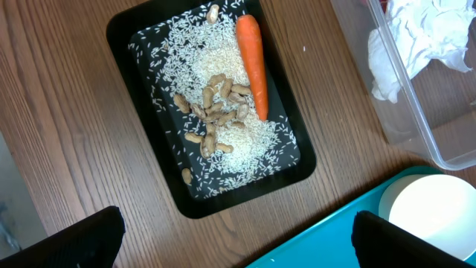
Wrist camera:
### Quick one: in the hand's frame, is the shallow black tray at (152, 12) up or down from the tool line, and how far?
Up by 77 mm.

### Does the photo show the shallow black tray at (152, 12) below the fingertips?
No.

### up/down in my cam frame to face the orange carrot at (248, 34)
Up.

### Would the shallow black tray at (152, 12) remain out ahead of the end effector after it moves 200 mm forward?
Yes.

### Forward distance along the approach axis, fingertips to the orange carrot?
~247 mm.

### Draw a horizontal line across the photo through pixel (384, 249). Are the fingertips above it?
Yes.

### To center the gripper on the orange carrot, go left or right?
Right.

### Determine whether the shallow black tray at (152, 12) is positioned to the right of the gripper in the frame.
No.

